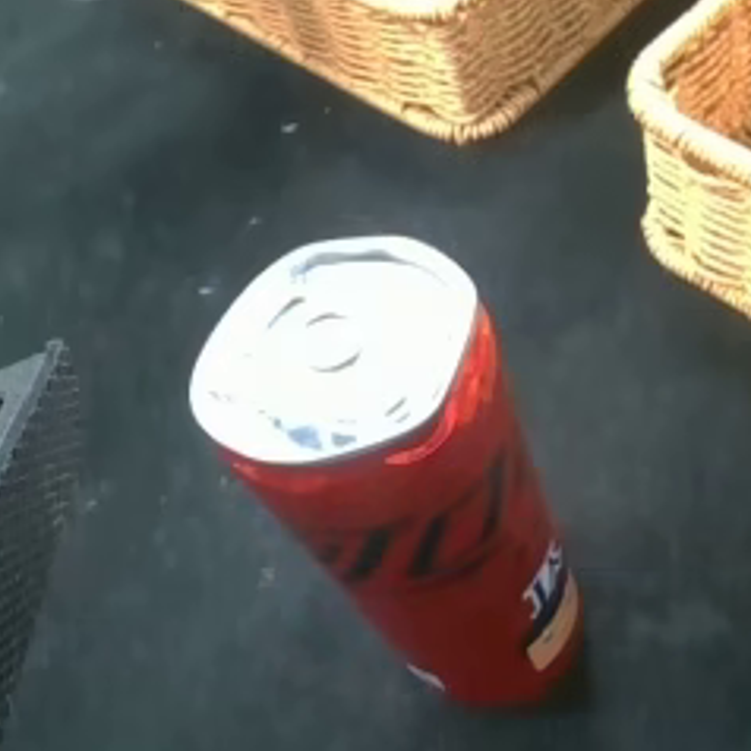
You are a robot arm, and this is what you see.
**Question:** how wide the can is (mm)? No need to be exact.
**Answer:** 51 millimeters.

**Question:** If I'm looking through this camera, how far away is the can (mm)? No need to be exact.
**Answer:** 190 millimeters.

